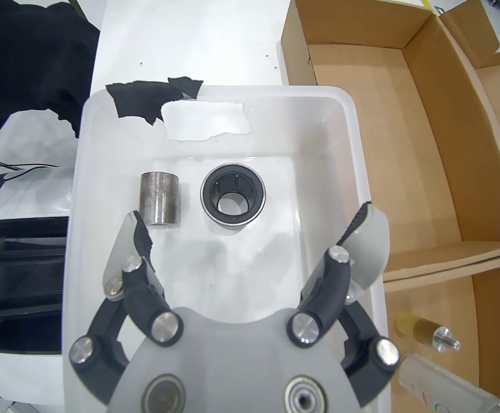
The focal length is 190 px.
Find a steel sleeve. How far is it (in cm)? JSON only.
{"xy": [159, 199], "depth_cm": 17.8}
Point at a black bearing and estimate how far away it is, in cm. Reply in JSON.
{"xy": [232, 201], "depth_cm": 21.5}
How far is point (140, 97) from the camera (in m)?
0.13
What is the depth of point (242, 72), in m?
0.25
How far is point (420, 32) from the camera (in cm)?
23.9
